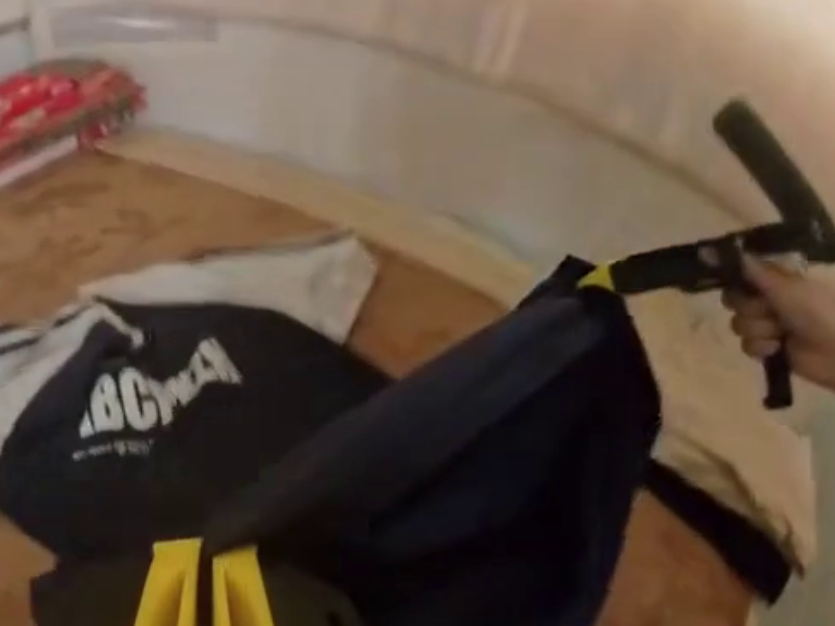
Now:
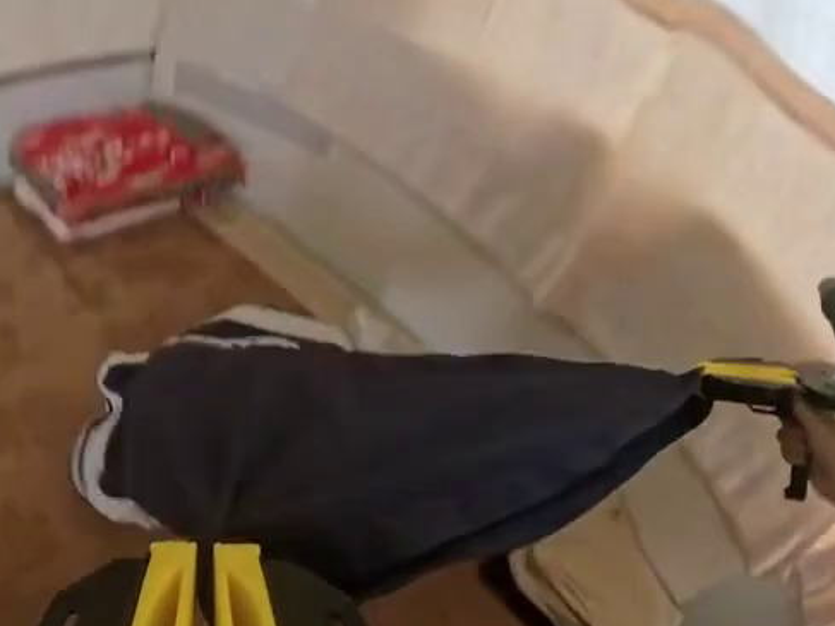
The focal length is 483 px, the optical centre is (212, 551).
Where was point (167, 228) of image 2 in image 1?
[64, 166]
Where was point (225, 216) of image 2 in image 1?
[128, 140]
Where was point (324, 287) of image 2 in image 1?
[242, 164]
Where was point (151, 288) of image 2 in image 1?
[48, 216]
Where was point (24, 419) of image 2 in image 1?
out of view
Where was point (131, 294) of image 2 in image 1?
[24, 228]
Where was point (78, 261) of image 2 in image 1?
out of view
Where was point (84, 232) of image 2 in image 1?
out of view
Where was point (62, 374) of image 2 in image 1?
out of view
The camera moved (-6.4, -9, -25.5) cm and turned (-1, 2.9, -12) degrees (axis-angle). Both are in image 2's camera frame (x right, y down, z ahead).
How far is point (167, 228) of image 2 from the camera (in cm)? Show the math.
Match in image 1: (64, 166)
Lens distortion: too large to triangulate
Depth ≈ 103.0 cm
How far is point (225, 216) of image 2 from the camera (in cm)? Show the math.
Match in image 1: (128, 140)
Lens distortion: too large to triangulate
Depth ≈ 105.8 cm
